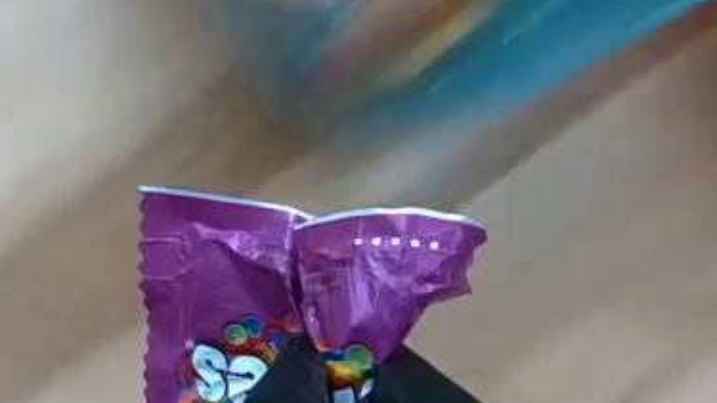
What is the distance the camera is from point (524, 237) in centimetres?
22.9

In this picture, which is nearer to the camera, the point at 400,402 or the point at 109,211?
the point at 400,402

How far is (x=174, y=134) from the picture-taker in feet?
0.65

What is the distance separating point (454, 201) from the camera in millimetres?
222

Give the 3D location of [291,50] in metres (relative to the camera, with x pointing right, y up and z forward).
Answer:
(-0.023, 0.049, 0.207)

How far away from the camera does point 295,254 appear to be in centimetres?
9.7

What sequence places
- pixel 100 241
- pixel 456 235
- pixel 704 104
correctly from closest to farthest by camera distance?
1. pixel 456 235
2. pixel 100 241
3. pixel 704 104

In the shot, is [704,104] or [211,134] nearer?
[211,134]

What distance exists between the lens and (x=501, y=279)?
0.739ft

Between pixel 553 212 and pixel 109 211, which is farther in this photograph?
pixel 553 212

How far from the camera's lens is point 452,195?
222mm

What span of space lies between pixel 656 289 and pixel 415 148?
10.8cm

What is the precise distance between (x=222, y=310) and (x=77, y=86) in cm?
12.1

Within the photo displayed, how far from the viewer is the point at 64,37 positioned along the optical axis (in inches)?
7.49

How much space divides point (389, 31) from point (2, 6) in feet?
0.40

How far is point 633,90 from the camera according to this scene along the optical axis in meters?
0.25

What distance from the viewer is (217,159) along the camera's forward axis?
0.20 meters

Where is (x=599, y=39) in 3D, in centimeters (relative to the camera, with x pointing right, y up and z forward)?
(8.6, 5.8, 24.0)

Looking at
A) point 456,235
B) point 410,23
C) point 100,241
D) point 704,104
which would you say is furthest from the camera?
point 704,104

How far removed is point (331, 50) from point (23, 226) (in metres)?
0.11

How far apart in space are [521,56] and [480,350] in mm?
105

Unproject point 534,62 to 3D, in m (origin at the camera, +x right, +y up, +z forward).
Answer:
(0.062, 0.049, 0.233)

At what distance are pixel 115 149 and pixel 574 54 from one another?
16.5 centimetres
